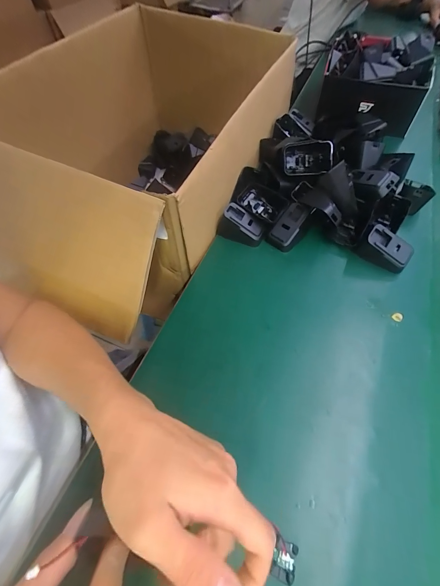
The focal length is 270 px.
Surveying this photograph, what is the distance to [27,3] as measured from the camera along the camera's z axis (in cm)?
151.0

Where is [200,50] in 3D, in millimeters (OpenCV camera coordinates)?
(-46, -578, 608)

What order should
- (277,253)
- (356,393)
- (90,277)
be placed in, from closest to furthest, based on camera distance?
(356,393) < (90,277) < (277,253)

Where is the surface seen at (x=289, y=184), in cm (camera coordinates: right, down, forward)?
(10.7, -16.9, 40.3)

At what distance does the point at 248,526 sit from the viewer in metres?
0.174

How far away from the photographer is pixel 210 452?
198mm

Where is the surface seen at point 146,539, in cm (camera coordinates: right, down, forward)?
(-3.7, 12.6, 15.1)

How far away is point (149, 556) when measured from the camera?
0.494 ft

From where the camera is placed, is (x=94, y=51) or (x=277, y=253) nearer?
(x=277, y=253)

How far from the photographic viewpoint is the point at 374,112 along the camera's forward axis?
0.497 meters

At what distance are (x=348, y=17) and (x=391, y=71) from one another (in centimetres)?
69.8

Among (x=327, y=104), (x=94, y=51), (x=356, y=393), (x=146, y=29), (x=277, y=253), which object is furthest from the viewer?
(x=94, y=51)

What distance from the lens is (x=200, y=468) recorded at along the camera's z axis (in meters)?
0.181

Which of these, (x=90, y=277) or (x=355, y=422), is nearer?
(x=355, y=422)

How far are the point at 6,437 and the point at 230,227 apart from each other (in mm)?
337

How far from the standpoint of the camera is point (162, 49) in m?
0.651

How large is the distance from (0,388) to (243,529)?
26.5 centimetres

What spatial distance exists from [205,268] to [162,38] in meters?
0.637

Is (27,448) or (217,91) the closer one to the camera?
(27,448)

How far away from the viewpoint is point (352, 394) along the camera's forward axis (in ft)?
0.954

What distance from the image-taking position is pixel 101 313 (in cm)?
32.9

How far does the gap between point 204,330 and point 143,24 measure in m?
0.748

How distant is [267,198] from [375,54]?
15.42 inches
